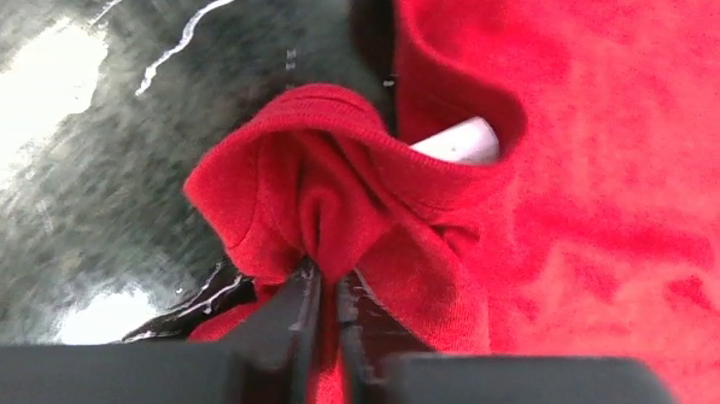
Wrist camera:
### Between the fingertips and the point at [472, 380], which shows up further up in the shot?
The fingertips.

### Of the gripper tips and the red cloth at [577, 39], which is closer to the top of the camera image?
The red cloth at [577, 39].

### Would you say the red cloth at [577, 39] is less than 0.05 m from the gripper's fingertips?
No.

